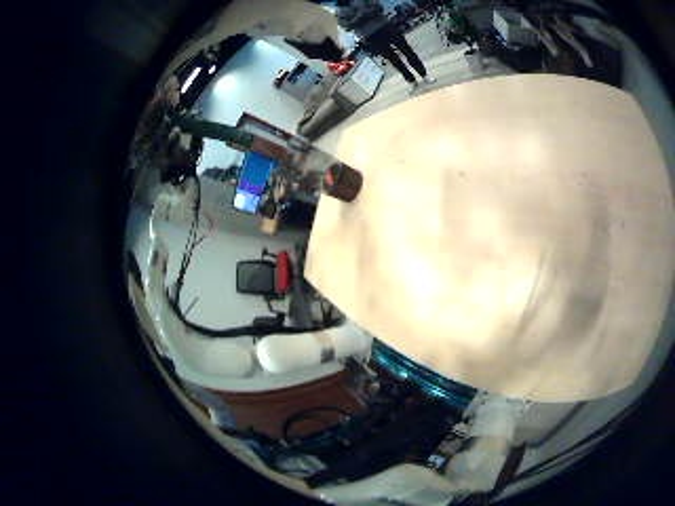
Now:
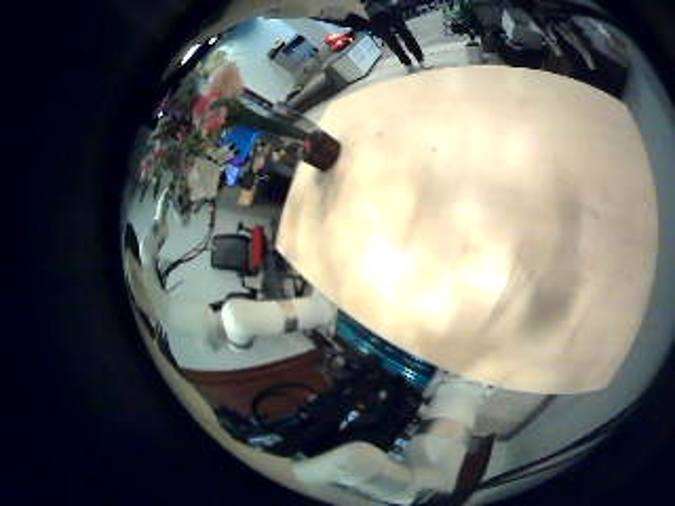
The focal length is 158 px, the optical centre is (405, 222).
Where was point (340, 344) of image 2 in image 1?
[375, 369]
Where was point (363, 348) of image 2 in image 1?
[399, 373]
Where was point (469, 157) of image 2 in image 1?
[490, 176]
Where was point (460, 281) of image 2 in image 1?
[494, 300]
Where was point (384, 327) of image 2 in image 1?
[422, 354]
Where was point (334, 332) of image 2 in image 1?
[369, 358]
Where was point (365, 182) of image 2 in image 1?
[391, 209]
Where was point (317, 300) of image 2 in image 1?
[351, 329]
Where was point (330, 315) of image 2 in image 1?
[365, 343]
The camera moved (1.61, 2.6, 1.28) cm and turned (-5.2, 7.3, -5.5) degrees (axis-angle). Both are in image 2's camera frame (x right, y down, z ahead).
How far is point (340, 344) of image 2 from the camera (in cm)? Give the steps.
Match in image 1: (375, 369)
Lens distortion: too large to triangulate
Depth by eye ≈ 41.8 cm
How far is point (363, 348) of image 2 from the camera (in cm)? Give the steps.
Match in image 1: (399, 373)
Lens distortion: too large to triangulate
Depth by eye ≈ 37.3 cm
